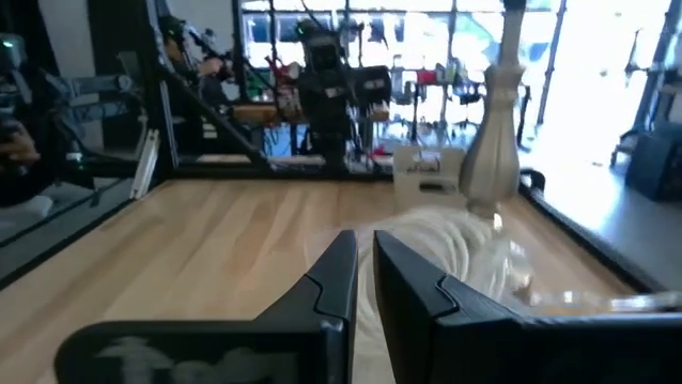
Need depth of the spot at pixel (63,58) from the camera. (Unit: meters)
about 2.76 meters
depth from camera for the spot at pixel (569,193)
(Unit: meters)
about 2.83 meters
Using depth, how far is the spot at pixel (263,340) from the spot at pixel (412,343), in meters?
about 0.05 meters
